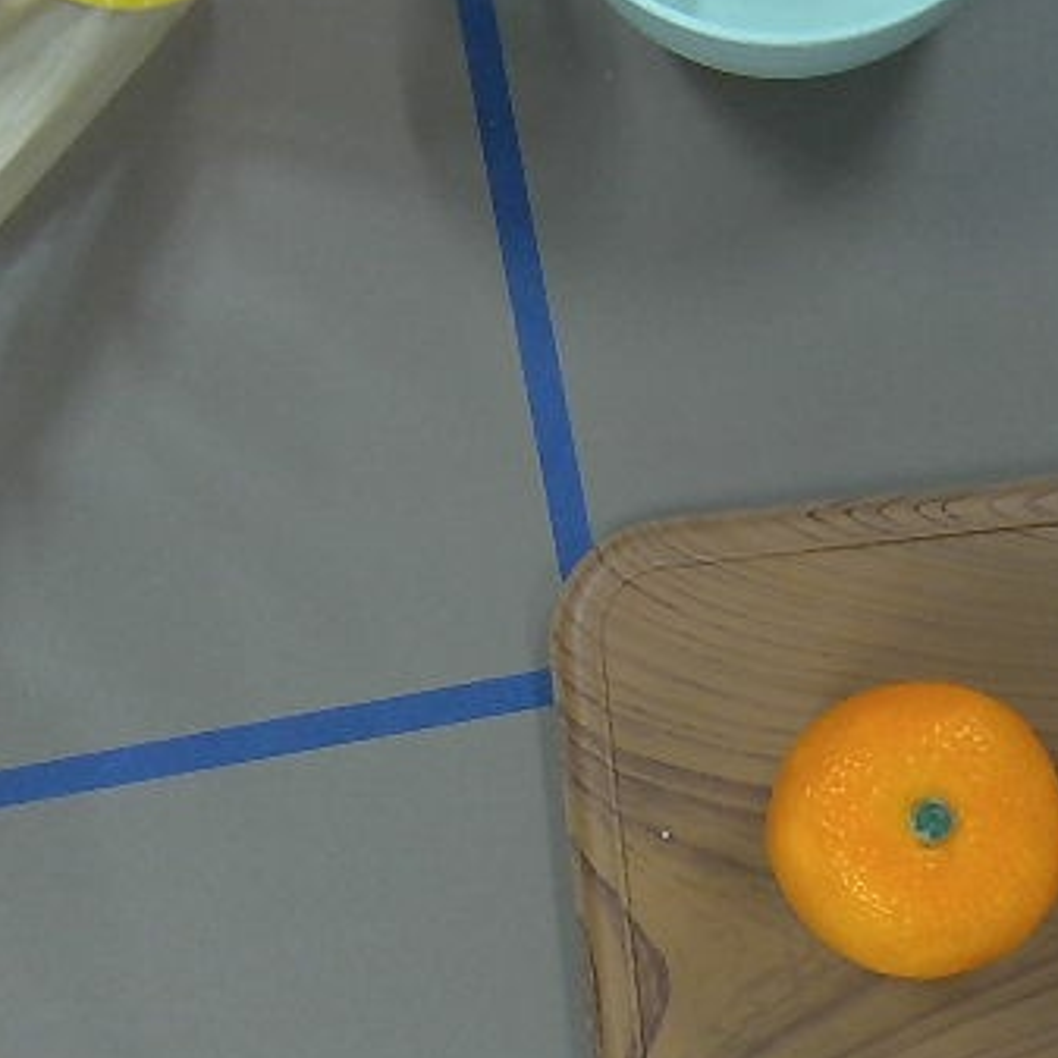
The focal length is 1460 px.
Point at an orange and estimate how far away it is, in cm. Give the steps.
Pixel: (918, 814)
Edge pixels: (852, 696), (985, 963)
Size in pixels = √((985 - 852)² + (963 - 696)²) = 298 px
Actual size ≈ 6.9 cm
Distance = focal length × actual size / size in pixels = 1460 × 6.9 / 298 = 33.8 cm
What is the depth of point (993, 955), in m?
0.334
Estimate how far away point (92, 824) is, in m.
0.397
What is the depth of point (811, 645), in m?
0.383
